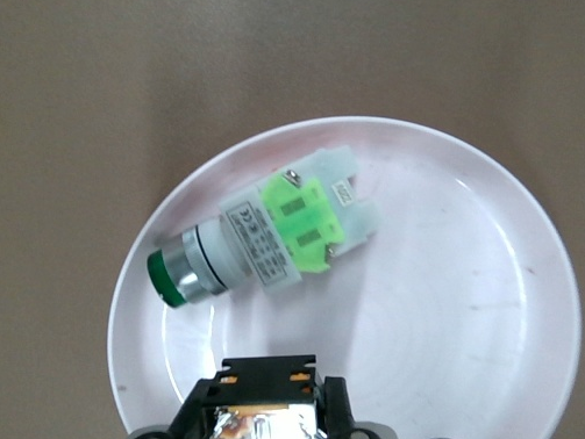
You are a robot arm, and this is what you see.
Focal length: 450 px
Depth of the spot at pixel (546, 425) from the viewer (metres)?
0.184m
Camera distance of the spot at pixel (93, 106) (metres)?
0.171m
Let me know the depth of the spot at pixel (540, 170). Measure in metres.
0.181m
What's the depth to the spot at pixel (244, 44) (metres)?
0.169m
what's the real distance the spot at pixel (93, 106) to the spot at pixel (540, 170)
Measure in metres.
0.177m
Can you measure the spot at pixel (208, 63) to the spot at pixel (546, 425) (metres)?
0.201m
